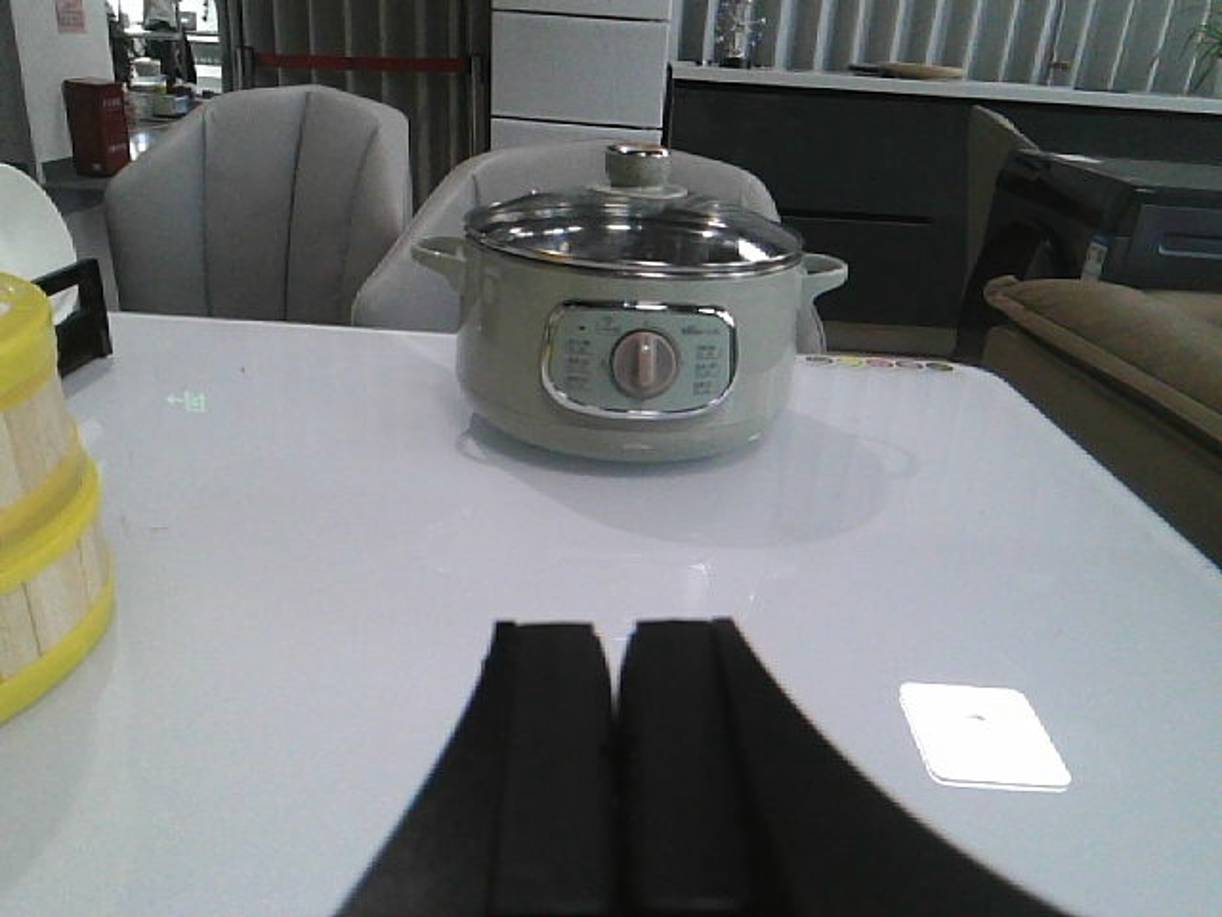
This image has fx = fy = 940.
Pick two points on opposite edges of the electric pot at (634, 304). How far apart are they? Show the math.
Real size ≈ 25.6 cm
Edges: (469, 216), (776, 413)
Apparent size = sqrt((776 - 469)^2 + (413 - 216)^2) = 365 px
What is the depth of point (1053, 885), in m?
0.332
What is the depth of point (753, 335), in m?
0.597
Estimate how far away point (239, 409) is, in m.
0.689
